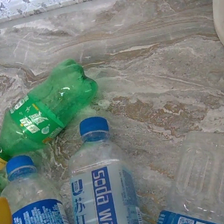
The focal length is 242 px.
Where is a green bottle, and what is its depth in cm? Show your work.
Location: (46, 113)
Edge pixels: (20, 99), (54, 137)
Span in pixels = sqrt((54 - 20)^2 + (137 - 99)^2) = 51 px
True span: about 5.8 cm
Distance from the camera = focal length * true span / span in pixels = 242 * 5.8 / 51 = 27.5 cm
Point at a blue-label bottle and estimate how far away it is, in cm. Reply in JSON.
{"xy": [206, 197], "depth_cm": 18.6}
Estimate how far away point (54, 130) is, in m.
0.29
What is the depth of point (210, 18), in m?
0.33
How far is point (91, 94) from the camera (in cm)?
29.8
